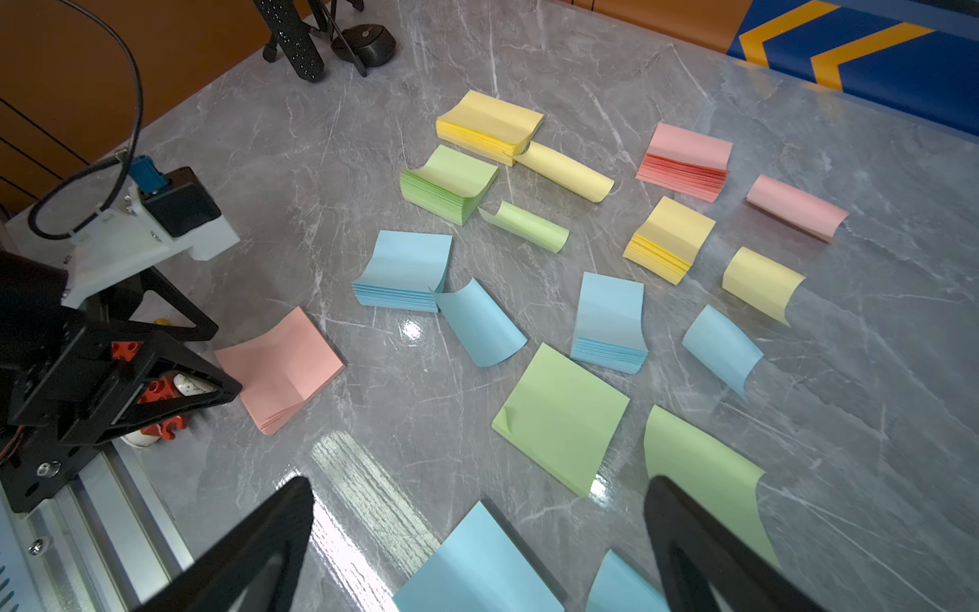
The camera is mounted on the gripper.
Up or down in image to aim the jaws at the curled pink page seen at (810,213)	up
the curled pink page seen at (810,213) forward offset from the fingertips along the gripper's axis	25.2 cm
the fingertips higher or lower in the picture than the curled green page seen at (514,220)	lower
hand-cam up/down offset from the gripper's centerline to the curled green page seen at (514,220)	0.2 cm up
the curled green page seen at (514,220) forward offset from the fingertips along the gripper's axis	27.0 cm
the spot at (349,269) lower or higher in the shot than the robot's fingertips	higher
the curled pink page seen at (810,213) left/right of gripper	right
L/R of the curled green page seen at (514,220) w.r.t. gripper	right
